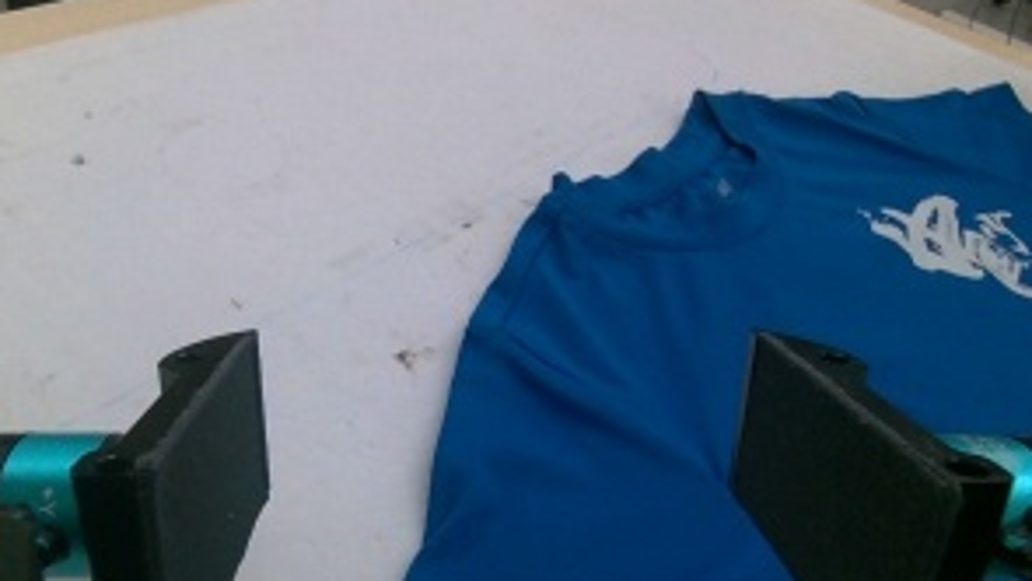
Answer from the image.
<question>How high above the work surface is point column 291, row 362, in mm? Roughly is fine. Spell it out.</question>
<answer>Zero millimetres.</answer>
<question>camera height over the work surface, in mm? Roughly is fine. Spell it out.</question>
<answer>One hundred seventy-six millimetres.</answer>
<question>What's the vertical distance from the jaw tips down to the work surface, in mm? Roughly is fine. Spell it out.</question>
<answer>Ninety-four millimetres.</answer>
